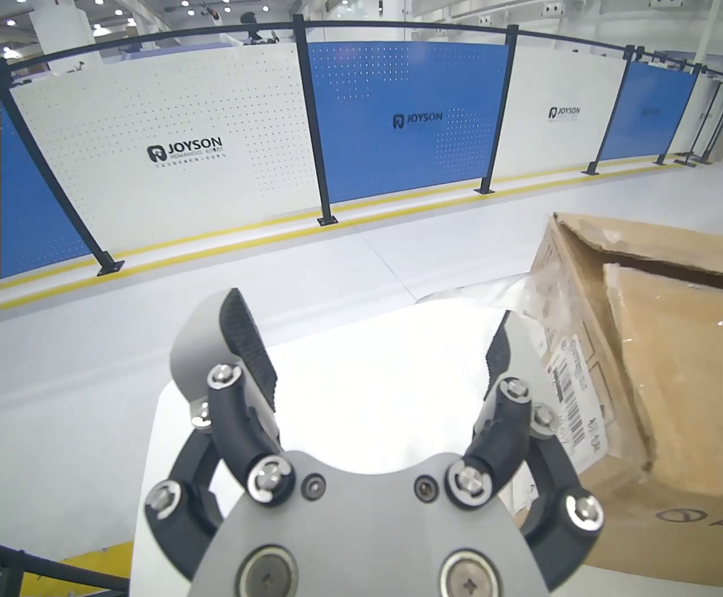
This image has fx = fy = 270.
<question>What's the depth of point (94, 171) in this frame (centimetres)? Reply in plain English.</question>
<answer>Relative to the camera, point (94, 171) sits at a depth of 134.9 centimetres.</answer>
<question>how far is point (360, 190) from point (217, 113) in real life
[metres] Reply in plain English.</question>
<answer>The distance from point (217, 113) to point (360, 190) is 0.996 metres.</answer>
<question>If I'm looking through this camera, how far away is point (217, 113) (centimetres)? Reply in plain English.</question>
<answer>Along the camera's viewing axis, point (217, 113) is 142.3 centimetres out.</answer>
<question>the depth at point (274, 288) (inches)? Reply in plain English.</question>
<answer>In camera coordinates, point (274, 288) has a depth of 56.6 inches.</answer>
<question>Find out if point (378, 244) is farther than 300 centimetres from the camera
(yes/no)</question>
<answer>no</answer>
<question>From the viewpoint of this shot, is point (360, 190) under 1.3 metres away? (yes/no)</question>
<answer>no</answer>
